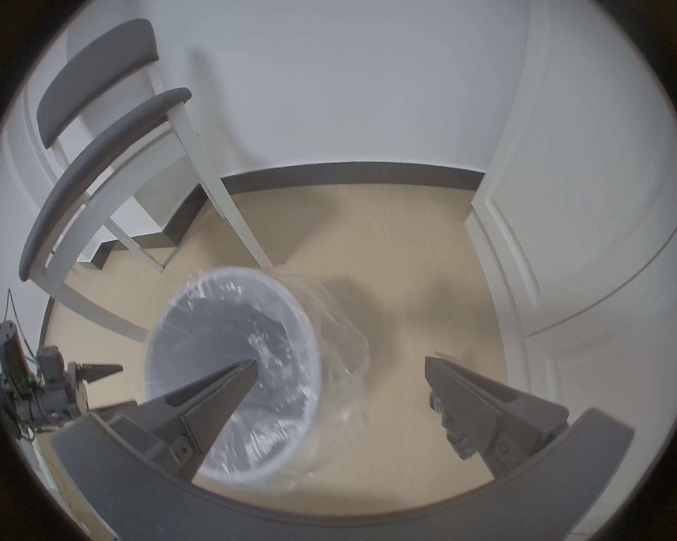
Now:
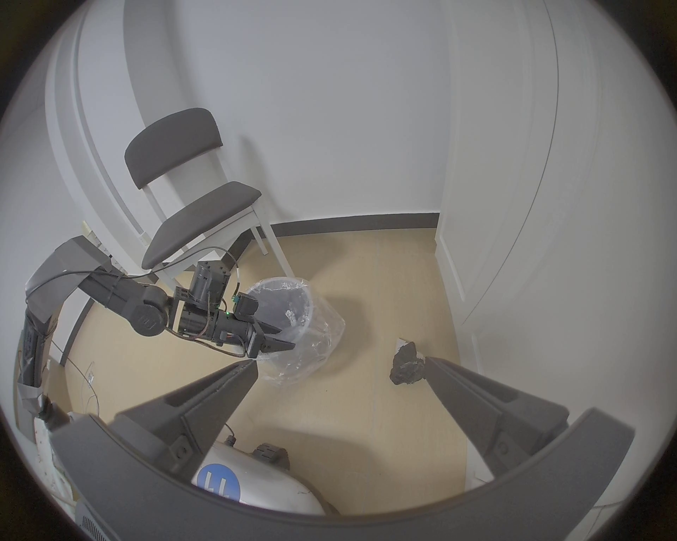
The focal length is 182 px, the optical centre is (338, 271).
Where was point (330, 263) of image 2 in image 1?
[320, 230]
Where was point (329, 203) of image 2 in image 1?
[317, 141]
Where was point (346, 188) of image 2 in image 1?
[345, 118]
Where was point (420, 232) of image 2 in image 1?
[444, 193]
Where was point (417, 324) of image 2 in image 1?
[457, 329]
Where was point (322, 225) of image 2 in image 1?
[305, 175]
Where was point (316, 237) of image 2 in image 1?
[296, 192]
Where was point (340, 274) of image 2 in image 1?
[335, 248]
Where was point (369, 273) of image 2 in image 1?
[380, 246]
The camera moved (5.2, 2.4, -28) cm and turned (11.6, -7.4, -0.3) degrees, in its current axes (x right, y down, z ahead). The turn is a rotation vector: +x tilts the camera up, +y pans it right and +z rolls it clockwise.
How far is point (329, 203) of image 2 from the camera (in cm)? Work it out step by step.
Same point in image 1: (317, 141)
Lens distortion: too large to triangulate
Depth by eye ≈ 89.1 cm
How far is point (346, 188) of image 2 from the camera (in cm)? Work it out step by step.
Same point in image 1: (345, 118)
Lens distortion: too large to triangulate
Depth by eye ≈ 82.0 cm
